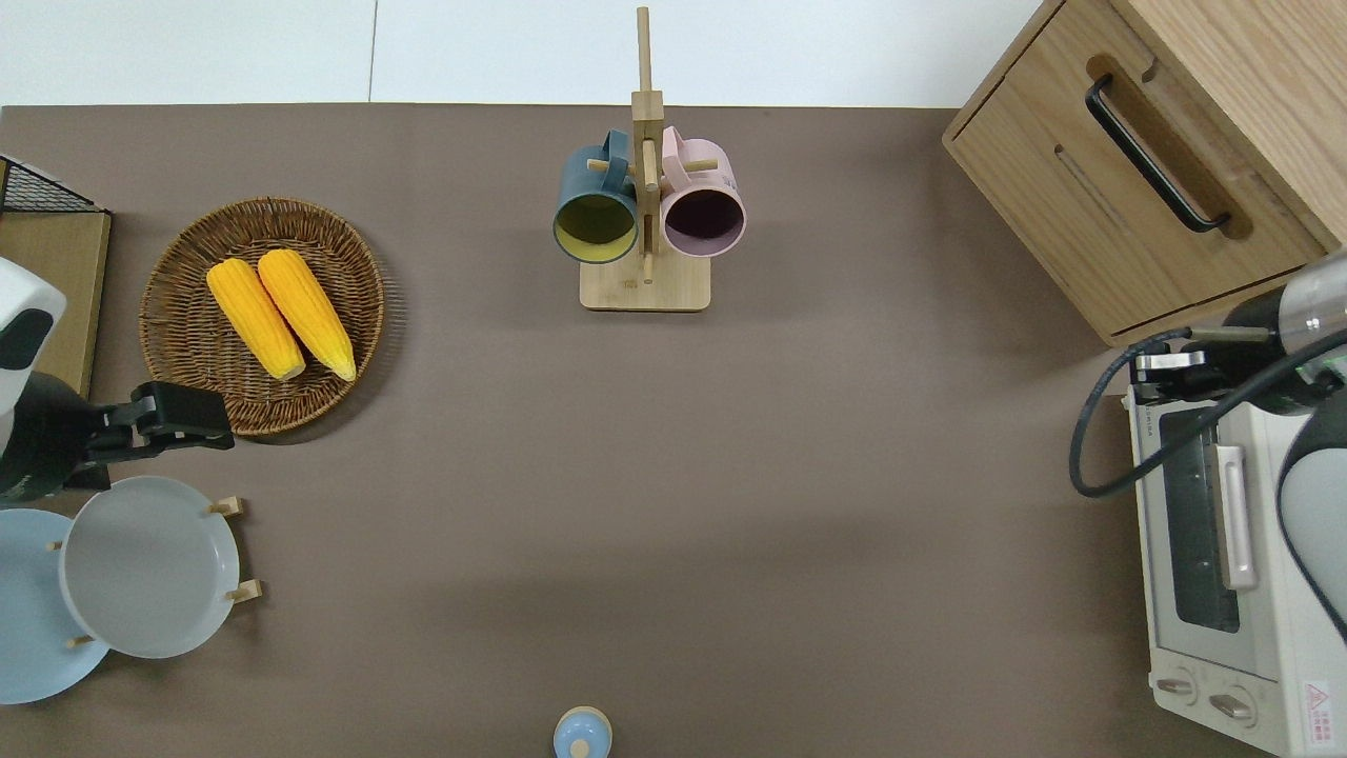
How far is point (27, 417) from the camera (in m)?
0.368
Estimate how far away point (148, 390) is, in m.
0.425
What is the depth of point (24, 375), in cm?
35.2
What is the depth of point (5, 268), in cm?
34.7
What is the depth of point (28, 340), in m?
0.348
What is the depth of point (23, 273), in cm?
35.0
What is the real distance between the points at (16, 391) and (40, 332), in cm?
3.1
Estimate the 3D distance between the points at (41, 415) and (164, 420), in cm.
5.7
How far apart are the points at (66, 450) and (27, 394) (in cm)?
3.6
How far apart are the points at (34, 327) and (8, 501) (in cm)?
10.7
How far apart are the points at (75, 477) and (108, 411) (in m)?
0.108
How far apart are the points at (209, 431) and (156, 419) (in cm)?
4.5
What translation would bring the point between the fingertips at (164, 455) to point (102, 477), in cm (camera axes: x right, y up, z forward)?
-3.8, -1.5, -0.7
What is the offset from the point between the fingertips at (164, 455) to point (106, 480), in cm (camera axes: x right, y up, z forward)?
-3.8, -1.7, -0.4
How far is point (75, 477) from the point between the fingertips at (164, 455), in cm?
5.1
